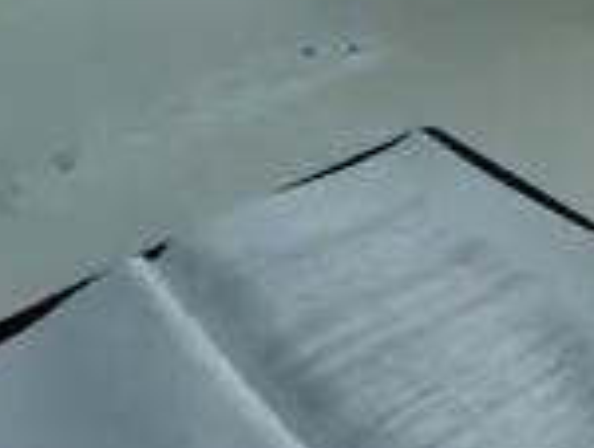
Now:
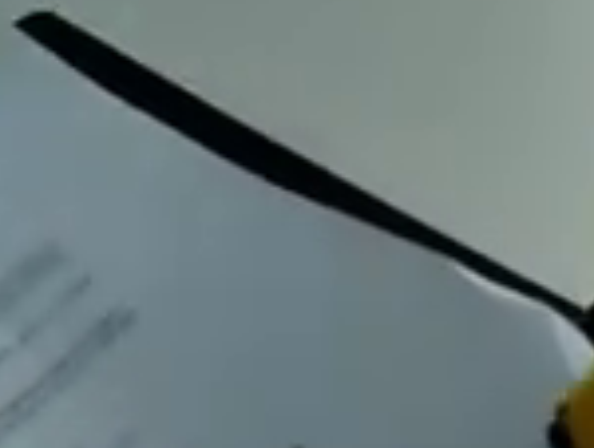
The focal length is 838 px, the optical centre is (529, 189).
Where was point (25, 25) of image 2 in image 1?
[429, 133]
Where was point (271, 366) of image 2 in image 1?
out of view
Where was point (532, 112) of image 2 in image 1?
out of view
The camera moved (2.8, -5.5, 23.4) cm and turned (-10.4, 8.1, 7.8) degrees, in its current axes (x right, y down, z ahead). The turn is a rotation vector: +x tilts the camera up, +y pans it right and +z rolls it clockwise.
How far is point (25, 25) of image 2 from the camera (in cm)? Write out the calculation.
In image 1: (429, 133)
Lens distortion: too large to triangulate
Depth ≈ 24.7 cm
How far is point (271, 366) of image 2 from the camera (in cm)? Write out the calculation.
In image 1: out of view, so can't triangulate
Depth ≈ 14.8 cm
